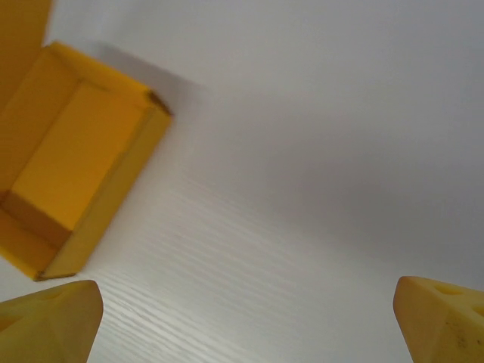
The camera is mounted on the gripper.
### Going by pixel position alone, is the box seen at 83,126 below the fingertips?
No.

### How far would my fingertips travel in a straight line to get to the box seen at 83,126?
It measures 225 mm.

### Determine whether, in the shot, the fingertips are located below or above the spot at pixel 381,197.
In the shot, the fingertips are below the spot at pixel 381,197.

